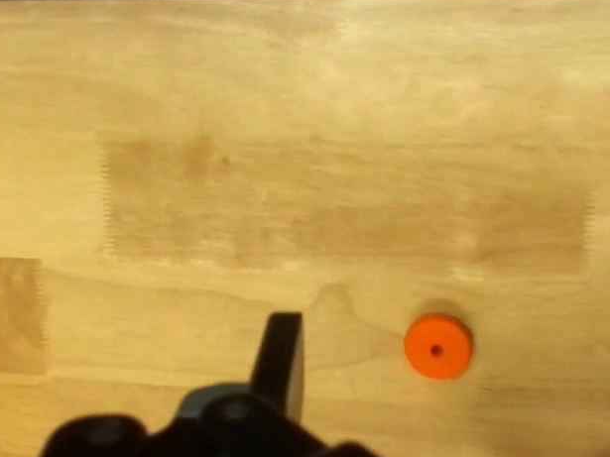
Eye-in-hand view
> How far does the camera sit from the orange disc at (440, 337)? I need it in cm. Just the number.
39.1
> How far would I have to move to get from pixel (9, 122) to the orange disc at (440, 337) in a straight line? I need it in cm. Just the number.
28.2
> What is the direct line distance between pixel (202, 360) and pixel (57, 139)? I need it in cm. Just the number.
15.6
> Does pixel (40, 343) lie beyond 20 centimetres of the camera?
Yes
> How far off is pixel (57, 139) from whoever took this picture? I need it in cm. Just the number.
44.2
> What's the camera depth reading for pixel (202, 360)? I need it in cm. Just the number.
44.6
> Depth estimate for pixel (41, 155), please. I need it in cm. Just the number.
44.7
